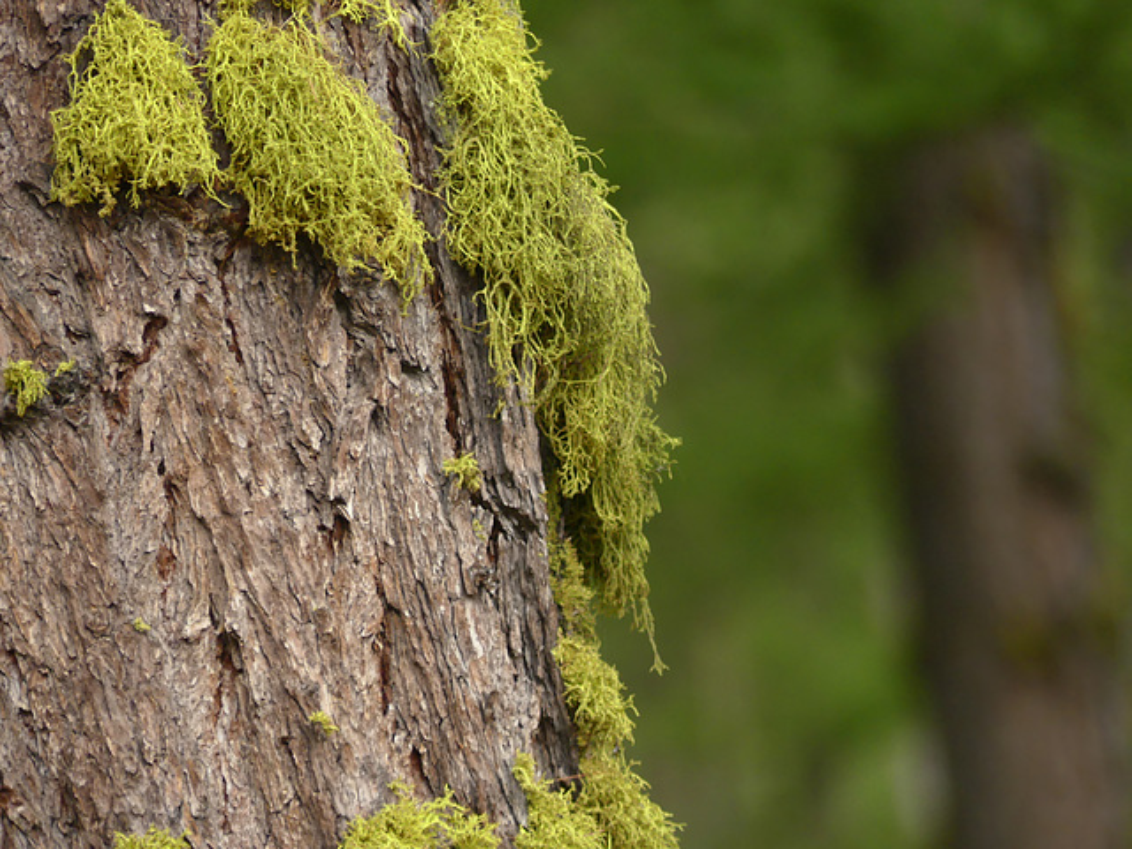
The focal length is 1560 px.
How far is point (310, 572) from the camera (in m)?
0.656
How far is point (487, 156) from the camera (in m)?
0.708
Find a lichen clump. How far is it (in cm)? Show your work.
Pixel: (313, 151)
Endpoints: (225, 20), (413, 292)
Size in pixels = √((413 - 225)² + (292 - 20)²) = 331 px
True size ≈ 14.0 cm
Depth = focal length · true size / size in pixels = 1560 · 14.0 / 331 = 66.0 cm
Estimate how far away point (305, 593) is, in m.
0.654
